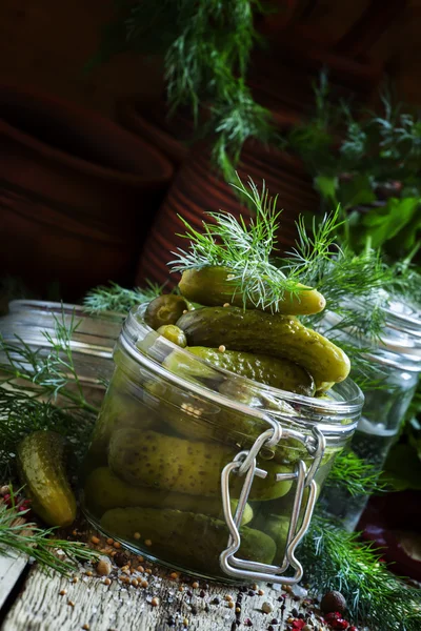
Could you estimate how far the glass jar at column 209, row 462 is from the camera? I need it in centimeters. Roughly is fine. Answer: Depth: 46 cm.
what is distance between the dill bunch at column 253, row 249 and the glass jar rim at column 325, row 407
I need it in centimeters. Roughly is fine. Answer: Close to 7 cm.
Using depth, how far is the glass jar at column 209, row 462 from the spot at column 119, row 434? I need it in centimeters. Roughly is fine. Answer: About 4 cm apart.
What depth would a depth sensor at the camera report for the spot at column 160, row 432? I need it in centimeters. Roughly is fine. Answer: Close to 47 cm.
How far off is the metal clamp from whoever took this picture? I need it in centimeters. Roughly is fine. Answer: Around 46 cm.
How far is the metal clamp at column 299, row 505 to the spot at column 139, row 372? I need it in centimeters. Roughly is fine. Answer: That's roughly 8 cm.
